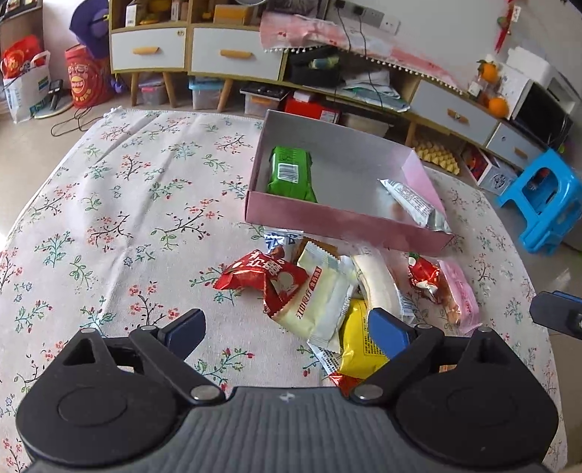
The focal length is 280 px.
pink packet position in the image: x=460, y=291
